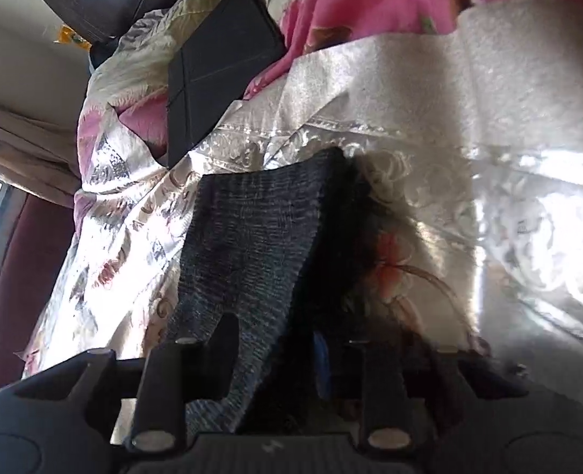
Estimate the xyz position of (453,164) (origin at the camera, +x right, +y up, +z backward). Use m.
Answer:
(0.048, 0.021, -0.111)

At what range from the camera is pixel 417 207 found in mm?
124

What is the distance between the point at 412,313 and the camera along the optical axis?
12.1cm

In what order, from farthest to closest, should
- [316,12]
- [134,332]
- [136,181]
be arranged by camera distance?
[136,181], [134,332], [316,12]

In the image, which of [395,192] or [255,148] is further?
[255,148]

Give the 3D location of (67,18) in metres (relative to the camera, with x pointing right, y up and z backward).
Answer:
(-0.721, 0.714, -1.010)

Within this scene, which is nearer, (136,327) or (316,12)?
(316,12)

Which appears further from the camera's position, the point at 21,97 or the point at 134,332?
the point at 21,97

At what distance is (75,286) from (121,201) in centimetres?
20.8

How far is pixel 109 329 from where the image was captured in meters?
0.433

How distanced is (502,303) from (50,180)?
2.205 metres

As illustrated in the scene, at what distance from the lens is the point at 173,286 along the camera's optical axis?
0.270 meters

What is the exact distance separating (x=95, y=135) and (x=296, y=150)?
604mm

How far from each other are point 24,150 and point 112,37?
1.161m

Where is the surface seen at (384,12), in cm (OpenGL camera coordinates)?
(4.1, 9.7, -15.1)

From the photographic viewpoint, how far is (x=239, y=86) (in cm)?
31.7

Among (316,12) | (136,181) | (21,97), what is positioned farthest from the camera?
(21,97)

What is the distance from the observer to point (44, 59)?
1753 millimetres

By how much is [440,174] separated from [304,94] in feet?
0.383

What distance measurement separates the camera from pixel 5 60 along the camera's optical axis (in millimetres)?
1633

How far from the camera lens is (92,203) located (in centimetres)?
72.7

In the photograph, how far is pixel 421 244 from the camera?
0.122m

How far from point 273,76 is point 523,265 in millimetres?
211
